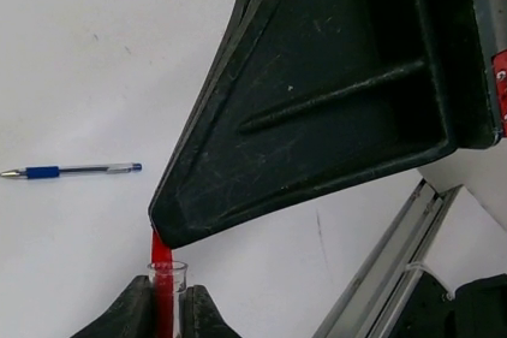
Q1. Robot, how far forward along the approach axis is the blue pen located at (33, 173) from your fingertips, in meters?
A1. 0.234 meters

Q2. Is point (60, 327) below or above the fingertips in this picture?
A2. below

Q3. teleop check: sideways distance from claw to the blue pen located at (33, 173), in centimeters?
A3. left: 13.7 centimeters

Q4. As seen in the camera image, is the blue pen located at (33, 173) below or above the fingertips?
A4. above

